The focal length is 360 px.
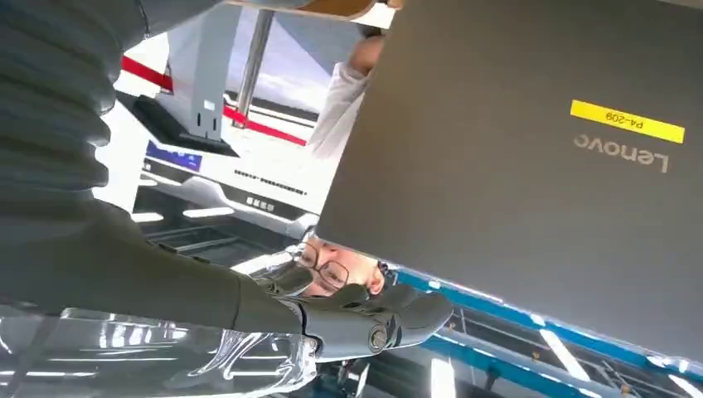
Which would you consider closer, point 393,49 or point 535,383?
point 393,49

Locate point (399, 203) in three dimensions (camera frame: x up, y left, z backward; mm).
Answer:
(-1, -33, -246)

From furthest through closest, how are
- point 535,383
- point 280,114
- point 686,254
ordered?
point 280,114 > point 535,383 > point 686,254

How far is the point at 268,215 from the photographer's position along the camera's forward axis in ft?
25.62

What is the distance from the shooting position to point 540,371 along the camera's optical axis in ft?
13.50

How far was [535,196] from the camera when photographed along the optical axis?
24.0 centimetres

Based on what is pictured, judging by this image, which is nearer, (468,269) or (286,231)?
(468,269)

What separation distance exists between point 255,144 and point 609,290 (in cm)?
796.4

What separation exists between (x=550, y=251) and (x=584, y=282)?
0.03m

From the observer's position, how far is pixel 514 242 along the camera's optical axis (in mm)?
233

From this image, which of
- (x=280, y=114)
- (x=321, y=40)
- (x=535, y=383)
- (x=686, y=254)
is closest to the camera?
(x=686, y=254)

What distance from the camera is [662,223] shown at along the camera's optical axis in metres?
0.23

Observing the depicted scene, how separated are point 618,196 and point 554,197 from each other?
4.1cm

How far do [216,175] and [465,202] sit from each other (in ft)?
27.05

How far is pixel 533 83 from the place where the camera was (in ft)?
0.86

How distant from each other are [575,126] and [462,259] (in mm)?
126

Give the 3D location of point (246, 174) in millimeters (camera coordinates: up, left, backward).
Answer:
(599, 2283, -7831)

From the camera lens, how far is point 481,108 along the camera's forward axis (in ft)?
0.85

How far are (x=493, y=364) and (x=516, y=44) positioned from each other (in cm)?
467.0

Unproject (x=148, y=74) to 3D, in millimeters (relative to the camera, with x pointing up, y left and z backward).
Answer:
(450, 713, -1254)

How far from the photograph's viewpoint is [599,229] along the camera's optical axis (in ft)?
0.76

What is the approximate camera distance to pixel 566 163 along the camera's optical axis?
244mm

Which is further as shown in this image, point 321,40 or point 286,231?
point 286,231
